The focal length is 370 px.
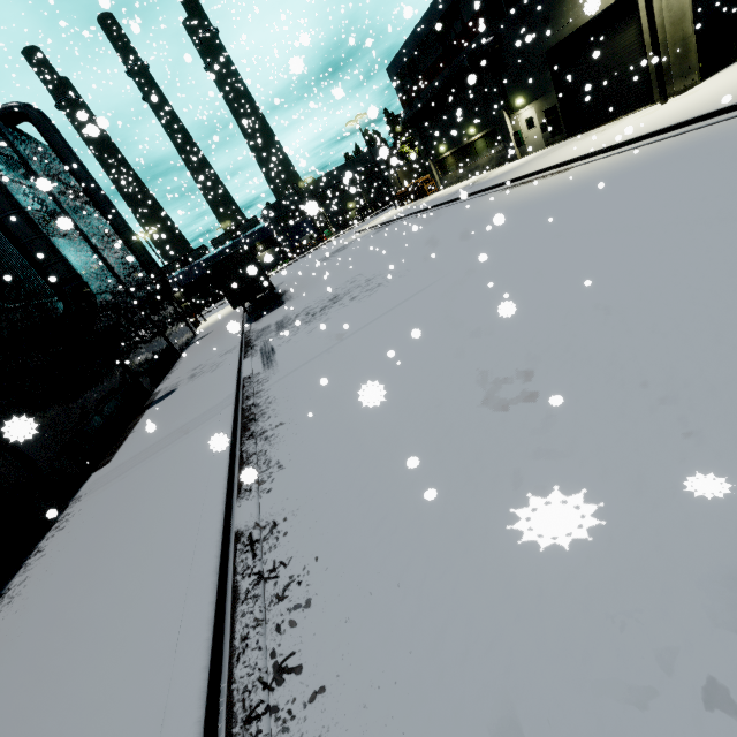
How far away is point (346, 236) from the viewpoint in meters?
50.6

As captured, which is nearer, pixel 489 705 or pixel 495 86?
pixel 489 705

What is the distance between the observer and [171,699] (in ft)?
9.58

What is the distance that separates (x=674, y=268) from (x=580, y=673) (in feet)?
17.4

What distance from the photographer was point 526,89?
22.0 meters

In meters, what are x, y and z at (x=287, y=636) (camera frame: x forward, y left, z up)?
(3.23, 0.71, -2.35)

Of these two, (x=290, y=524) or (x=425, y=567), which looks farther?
(x=290, y=524)

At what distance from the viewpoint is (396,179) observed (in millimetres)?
46531

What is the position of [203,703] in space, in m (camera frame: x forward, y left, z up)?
(2.79, 1.25, -2.53)

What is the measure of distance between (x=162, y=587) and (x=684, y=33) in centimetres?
2411

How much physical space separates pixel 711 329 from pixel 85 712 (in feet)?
23.0

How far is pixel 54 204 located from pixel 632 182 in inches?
1026

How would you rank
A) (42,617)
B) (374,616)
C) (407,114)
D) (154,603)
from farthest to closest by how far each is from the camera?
(407,114)
(42,617)
(154,603)
(374,616)

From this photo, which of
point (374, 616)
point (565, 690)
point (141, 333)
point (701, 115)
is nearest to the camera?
point (565, 690)

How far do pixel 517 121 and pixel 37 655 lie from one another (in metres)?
30.7

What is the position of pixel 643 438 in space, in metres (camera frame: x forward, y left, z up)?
(3.17, -2.37, -0.60)

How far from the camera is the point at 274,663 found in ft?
10.1

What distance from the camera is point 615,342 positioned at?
4.42 metres

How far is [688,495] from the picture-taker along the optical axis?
2633mm

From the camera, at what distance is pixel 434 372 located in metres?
5.97

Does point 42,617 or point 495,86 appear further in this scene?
point 495,86

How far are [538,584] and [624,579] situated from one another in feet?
1.74

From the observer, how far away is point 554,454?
3.50 m
